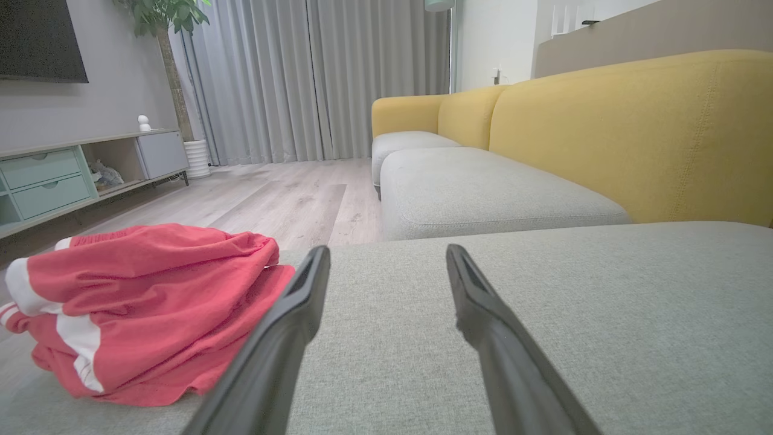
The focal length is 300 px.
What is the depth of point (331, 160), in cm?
361.6
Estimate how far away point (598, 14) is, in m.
1.442
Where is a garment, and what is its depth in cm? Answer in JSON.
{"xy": [145, 302], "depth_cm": 23.9}
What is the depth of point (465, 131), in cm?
194.0
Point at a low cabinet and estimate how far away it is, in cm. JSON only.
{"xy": [61, 176], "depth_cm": 150.6}
